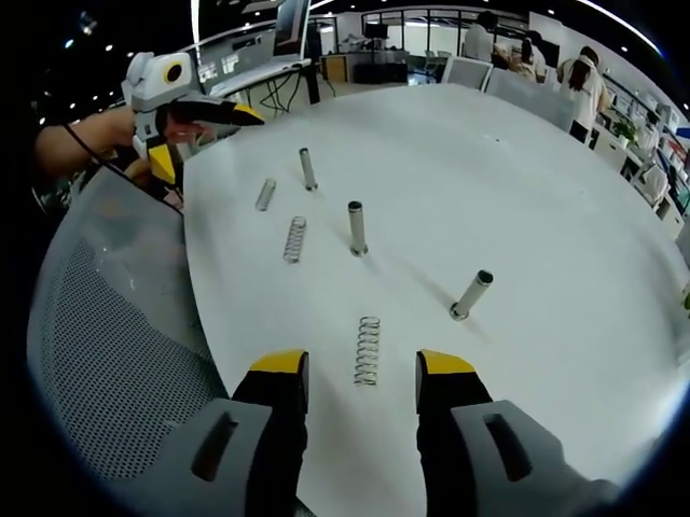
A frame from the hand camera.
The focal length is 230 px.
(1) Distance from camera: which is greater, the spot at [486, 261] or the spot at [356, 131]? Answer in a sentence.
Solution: The spot at [356, 131] sits farther back.
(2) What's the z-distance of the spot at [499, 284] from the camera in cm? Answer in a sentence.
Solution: The depth is 18.4 centimetres.
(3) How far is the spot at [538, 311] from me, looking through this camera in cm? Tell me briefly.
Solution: Roughly 16.1 centimetres.
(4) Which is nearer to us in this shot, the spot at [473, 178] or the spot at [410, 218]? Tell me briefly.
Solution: The spot at [410, 218], it seems.
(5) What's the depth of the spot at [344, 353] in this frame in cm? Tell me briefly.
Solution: 16.1 centimetres.
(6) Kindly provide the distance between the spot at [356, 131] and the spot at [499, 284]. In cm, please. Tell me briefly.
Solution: About 37.6 centimetres.
